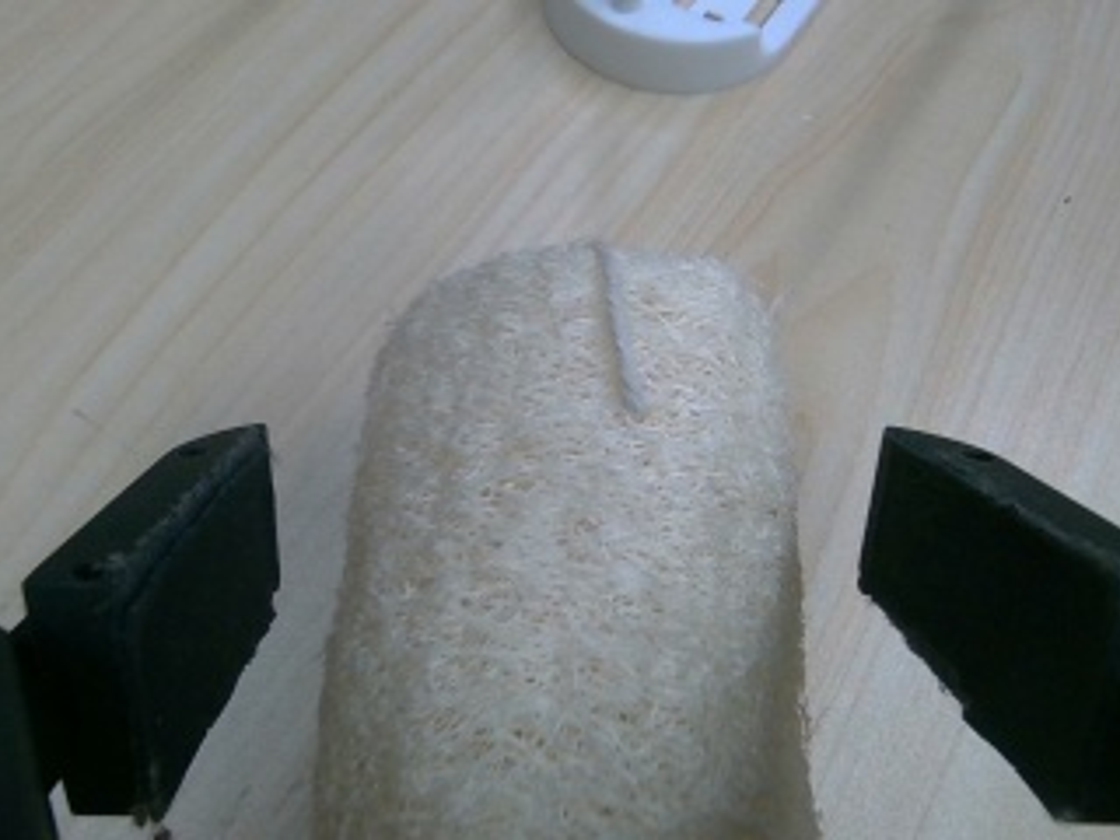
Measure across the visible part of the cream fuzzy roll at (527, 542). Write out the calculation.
Physical span ≈ 5.5 cm
Edges: (351, 542), (792, 542)
Span in the image = 792 - 351 = 441 px
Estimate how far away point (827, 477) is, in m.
0.149
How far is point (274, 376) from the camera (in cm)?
16.0
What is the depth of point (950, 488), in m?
0.080
